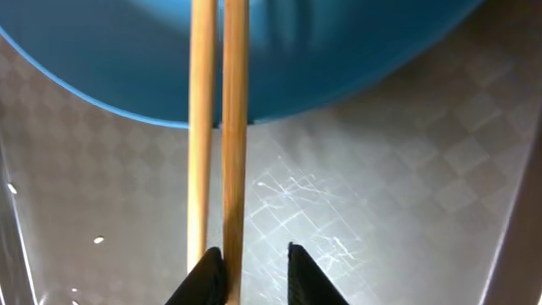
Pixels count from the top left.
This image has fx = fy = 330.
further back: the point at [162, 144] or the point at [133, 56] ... the point at [162, 144]
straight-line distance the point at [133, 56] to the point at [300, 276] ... 10 cm
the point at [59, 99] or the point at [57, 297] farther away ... the point at [57, 297]
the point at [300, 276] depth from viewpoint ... 8 cm
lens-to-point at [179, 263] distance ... 18 cm
